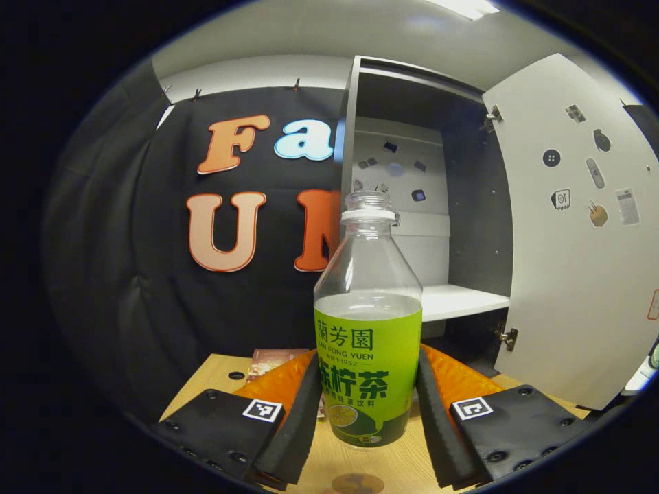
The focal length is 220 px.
<question>Given point (266, 167) and point (491, 355), return the one closer to the camera. Answer in JSON.</question>
<answer>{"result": "point (491, 355)"}</answer>
<question>Given point (470, 217) and point (383, 130), return the one closer to the camera. Answer in JSON.</question>
<answer>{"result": "point (470, 217)"}</answer>
<question>Given point (447, 195) and point (324, 175), return the one closer to the camera. Answer in JSON.</question>
<answer>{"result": "point (447, 195)"}</answer>
<question>Along the viewing direction, how far away is point (430, 366), in cm? Round it. Answer in JSON.</question>
<answer>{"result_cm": 10}</answer>
